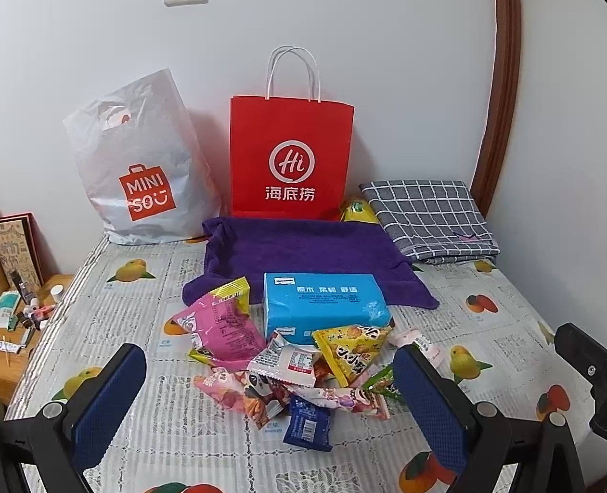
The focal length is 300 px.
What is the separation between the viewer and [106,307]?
36.3 centimetres

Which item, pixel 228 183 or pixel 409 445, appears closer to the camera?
pixel 409 445

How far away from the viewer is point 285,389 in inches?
10.39

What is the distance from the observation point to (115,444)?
198 millimetres

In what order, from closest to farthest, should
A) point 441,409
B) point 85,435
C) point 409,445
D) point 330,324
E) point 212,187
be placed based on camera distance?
point 85,435, point 441,409, point 409,445, point 330,324, point 212,187

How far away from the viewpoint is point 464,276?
1.807 ft

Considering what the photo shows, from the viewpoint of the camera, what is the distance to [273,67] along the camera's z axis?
52.5cm

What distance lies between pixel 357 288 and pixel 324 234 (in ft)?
0.778

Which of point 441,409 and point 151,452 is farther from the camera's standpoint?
point 151,452

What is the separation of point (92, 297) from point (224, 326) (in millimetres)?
255

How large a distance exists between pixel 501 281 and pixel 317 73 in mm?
597

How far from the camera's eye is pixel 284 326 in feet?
1.096

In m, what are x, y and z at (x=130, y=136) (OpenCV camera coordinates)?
(-0.270, -0.181, 0.391)

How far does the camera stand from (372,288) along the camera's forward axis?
0.384m

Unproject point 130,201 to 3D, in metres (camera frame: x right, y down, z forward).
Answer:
(-0.311, -0.086, 0.467)

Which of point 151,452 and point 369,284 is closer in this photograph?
point 151,452

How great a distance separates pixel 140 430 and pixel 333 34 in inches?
28.83

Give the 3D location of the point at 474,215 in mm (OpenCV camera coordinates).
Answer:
(464, -87, 703)

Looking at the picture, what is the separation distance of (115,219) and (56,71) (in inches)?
15.85

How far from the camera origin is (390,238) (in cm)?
57.5

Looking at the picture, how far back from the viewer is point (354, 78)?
570 millimetres

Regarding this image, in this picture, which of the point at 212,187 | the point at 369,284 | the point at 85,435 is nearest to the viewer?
the point at 85,435

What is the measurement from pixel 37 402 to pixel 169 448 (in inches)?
7.06
